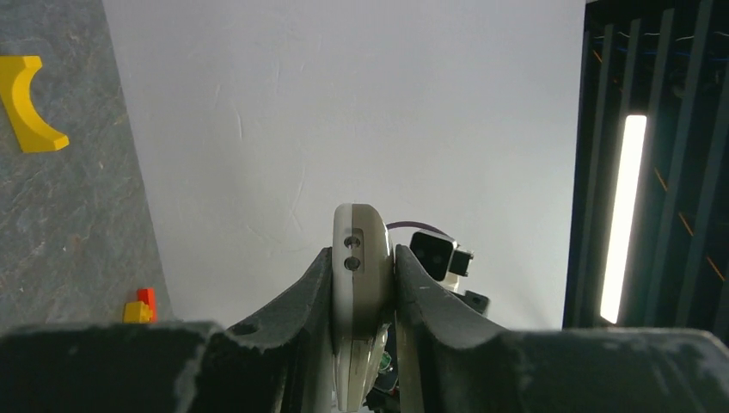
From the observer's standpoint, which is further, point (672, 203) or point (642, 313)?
point (642, 313)

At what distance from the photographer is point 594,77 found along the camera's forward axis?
2.43 metres

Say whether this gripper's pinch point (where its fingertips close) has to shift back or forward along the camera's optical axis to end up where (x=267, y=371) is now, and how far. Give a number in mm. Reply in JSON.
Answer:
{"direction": "back", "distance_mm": 102}

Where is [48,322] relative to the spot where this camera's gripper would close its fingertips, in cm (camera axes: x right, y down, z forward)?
(-27.3, 7.9, 16.5)

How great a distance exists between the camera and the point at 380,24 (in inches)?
27.26

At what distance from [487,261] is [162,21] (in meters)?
0.81

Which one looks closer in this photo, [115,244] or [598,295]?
[115,244]

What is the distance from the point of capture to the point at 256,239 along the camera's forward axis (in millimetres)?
722

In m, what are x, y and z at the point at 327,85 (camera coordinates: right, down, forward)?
(-0.080, -0.229, 0.695)

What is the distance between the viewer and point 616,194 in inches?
80.29

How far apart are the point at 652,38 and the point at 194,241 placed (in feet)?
8.34

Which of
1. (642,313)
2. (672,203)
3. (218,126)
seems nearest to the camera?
(218,126)

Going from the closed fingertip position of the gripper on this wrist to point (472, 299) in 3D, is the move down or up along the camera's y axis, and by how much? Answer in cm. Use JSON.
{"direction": "down", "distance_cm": 6.3}

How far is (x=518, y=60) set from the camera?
77.1 cm

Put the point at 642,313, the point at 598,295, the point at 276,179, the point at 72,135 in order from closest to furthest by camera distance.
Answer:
1. the point at 72,135
2. the point at 276,179
3. the point at 642,313
4. the point at 598,295

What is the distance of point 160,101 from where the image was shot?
61.7 centimetres

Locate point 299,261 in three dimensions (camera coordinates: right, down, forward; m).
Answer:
(-0.145, 0.111, 0.760)

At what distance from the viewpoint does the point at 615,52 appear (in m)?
2.28

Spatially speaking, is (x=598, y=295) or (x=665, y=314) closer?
(x=665, y=314)

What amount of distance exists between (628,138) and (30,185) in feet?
7.94

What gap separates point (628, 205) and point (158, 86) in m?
2.22

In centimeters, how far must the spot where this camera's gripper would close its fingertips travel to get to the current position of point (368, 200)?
62.2

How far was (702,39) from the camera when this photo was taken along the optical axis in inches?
69.01

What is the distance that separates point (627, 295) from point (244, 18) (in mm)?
2311

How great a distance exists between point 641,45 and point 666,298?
4.556 feet

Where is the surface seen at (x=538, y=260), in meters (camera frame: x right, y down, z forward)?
(0.419, 0.131, 0.922)

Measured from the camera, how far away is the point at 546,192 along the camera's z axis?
2.875ft
